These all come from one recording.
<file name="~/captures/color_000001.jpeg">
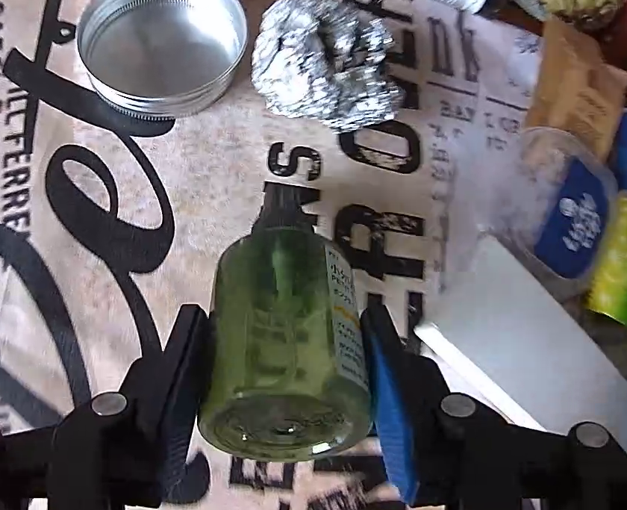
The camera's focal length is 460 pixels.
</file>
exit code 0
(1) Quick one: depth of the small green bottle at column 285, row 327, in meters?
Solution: Around 0.100 meters.
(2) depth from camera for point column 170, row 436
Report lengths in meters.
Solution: Around 0.075 meters.
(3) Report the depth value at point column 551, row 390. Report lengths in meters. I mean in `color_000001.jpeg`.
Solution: Around 0.169 meters.
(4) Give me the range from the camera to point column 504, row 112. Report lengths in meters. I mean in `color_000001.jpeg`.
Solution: Around 0.213 meters.
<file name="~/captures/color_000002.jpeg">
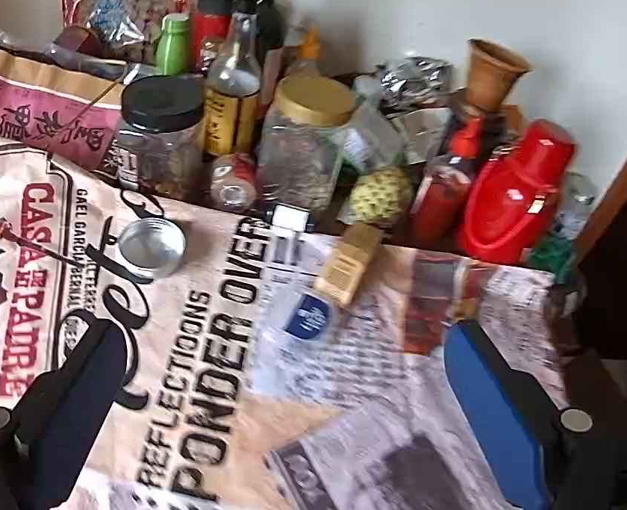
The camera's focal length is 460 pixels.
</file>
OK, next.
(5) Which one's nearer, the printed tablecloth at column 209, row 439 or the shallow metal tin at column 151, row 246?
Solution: The printed tablecloth.
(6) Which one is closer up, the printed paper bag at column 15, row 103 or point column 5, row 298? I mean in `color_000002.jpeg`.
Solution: Point column 5, row 298.
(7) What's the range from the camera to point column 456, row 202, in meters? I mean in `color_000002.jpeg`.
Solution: Around 0.537 meters.
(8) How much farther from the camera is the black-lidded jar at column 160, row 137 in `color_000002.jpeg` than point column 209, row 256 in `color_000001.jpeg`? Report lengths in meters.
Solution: 0.266 meters.
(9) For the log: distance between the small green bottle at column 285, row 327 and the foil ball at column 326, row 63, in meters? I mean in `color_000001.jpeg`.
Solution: Around 0.100 meters.
